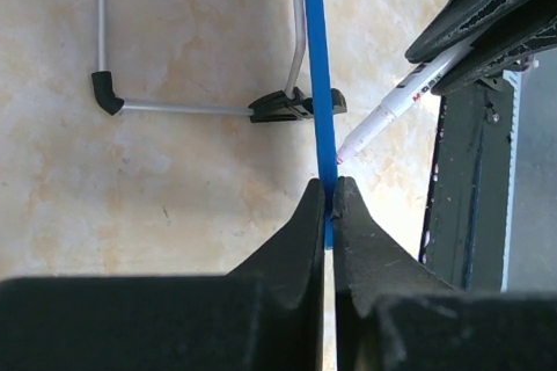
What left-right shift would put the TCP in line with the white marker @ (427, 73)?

Estimate: 3.7 cm right.

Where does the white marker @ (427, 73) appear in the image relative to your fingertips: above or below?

The white marker @ (427, 73) appears above the fingertips in the image.

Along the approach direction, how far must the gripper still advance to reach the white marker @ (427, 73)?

6.1 cm forward.

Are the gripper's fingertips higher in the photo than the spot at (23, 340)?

Yes.

